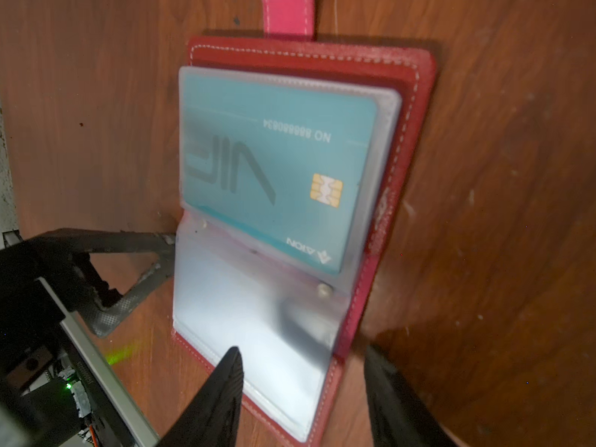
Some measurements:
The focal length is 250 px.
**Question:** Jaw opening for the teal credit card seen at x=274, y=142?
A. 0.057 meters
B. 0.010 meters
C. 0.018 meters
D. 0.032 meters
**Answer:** A

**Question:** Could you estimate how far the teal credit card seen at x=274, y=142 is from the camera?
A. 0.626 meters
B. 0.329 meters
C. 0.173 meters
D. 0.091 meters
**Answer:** D

